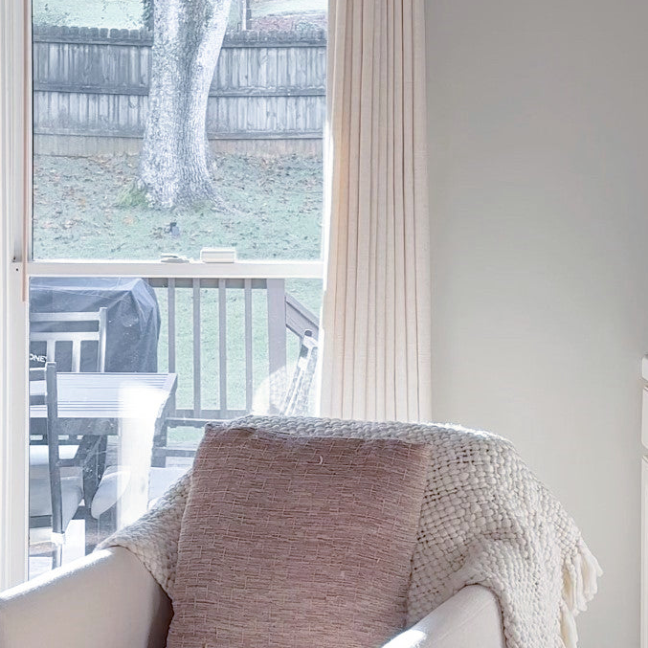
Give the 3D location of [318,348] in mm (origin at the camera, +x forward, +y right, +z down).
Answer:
(2928, -13, 57)

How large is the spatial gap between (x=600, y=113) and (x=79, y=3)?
121 centimetres

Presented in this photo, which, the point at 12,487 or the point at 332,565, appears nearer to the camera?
the point at 332,565

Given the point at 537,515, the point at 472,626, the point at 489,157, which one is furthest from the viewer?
the point at 489,157

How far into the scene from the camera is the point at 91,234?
2.93m

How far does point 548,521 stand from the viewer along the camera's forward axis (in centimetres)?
224

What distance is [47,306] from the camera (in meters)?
2.95

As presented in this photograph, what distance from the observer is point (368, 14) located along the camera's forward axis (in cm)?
273

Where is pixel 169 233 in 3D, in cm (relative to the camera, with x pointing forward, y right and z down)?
(295, -36, -21)

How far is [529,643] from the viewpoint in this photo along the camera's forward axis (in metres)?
2.01

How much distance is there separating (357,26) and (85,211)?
76cm

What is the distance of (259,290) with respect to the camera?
9.71 ft

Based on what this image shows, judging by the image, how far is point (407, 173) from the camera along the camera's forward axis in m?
2.76

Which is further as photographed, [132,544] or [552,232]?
[552,232]

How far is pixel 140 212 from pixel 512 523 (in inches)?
48.9

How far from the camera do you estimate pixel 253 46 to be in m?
2.90

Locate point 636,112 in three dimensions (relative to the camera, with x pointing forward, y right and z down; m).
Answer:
(2.84, 0.70, -0.47)

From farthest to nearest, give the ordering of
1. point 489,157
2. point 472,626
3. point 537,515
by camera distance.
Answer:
point 489,157 > point 537,515 > point 472,626

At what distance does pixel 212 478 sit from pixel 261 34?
1139 millimetres

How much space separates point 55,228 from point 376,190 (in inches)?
29.8

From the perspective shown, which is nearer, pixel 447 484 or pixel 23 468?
pixel 447 484

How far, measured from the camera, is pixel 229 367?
2978 mm

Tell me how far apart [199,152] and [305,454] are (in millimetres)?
995
